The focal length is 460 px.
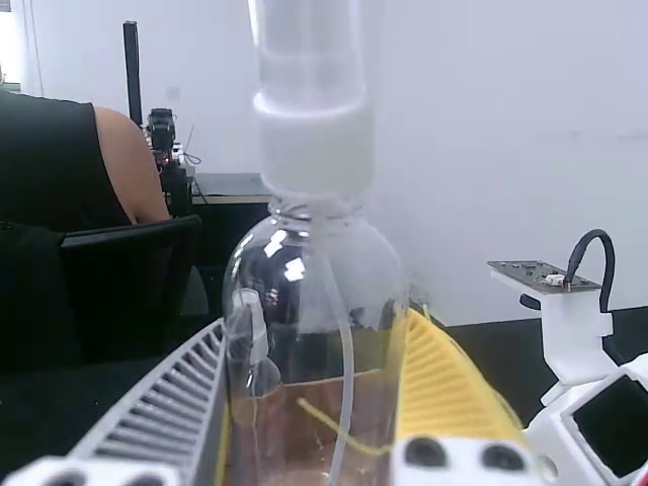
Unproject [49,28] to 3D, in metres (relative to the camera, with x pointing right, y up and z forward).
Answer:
(-1.075, 0.848, 1.878)

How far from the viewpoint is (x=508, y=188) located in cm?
102.3

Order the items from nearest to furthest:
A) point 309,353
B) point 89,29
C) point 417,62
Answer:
point 309,353 < point 417,62 < point 89,29

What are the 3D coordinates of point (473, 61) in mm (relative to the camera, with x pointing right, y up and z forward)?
(384, 420, 1107)

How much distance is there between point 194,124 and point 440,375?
2.007 m

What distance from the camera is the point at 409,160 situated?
4.606 ft

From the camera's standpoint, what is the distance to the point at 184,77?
75.85 inches

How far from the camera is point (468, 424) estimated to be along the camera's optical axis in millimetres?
84

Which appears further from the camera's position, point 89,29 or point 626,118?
point 89,29

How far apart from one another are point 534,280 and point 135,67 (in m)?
1.817

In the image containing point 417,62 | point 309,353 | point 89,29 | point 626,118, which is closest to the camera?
point 309,353

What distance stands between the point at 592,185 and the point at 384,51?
2.942ft

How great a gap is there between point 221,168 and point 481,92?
1.219 metres

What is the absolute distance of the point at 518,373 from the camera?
0.466m

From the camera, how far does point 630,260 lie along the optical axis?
30.24 inches

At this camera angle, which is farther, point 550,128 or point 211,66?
point 211,66

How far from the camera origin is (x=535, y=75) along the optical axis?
3.053 ft

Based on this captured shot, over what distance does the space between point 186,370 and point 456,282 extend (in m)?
1.212

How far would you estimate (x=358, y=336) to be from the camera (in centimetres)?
10.0

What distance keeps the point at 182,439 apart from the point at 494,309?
44.18 inches

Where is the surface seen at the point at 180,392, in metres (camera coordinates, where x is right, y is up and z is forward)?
(-0.026, -0.031, 0.092)

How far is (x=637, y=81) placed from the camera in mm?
732

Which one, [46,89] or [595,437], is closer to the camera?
[595,437]
